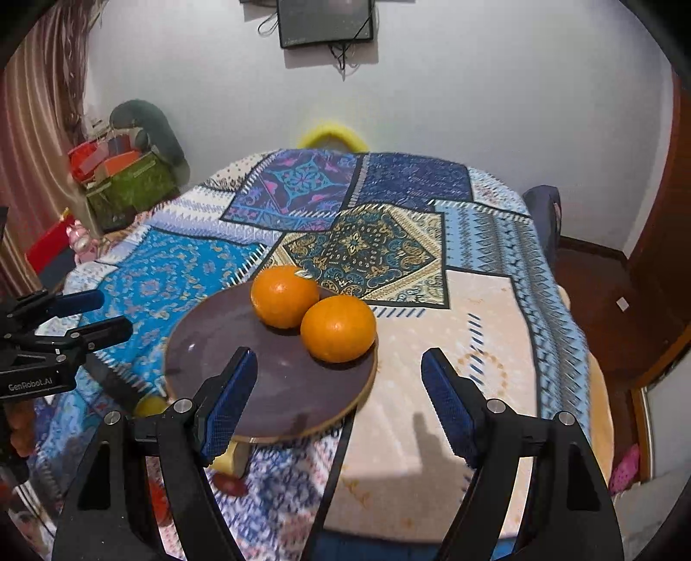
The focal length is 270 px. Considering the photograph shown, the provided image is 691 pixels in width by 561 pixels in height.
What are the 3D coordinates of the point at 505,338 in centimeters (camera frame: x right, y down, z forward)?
(16.6, 5.2, 22.4)

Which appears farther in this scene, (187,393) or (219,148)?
(219,148)

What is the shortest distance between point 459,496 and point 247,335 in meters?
0.24

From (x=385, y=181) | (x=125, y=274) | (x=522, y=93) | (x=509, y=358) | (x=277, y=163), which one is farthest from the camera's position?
(x=522, y=93)

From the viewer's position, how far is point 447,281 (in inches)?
11.79

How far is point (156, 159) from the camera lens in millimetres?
1154

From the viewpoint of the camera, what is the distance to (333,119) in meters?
1.06

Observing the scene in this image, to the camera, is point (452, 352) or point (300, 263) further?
point (300, 263)

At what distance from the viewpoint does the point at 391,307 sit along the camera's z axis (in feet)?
0.90

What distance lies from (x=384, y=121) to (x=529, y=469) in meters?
1.26

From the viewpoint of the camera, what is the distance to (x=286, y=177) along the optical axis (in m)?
0.48

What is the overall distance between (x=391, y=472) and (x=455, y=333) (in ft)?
0.46

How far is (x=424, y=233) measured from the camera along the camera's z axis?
0.36 m

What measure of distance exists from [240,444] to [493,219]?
1.419 feet

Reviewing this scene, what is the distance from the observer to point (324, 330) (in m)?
0.21

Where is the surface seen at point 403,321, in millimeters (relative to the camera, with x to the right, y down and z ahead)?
(65, 35, 258)

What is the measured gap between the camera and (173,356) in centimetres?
20.7
